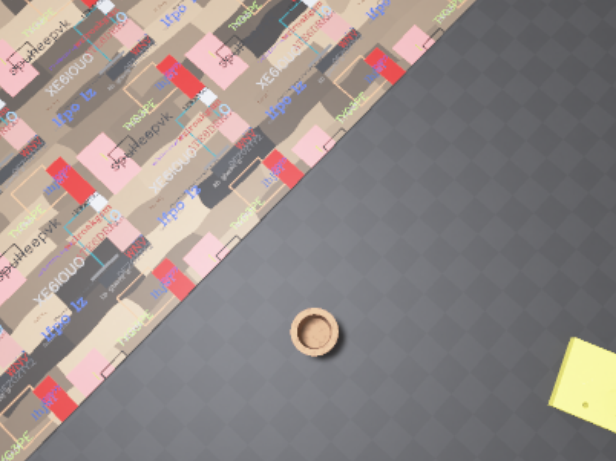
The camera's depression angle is 75°.
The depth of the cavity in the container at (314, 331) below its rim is 21 millimetres.
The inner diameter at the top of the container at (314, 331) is 25 millimetres.
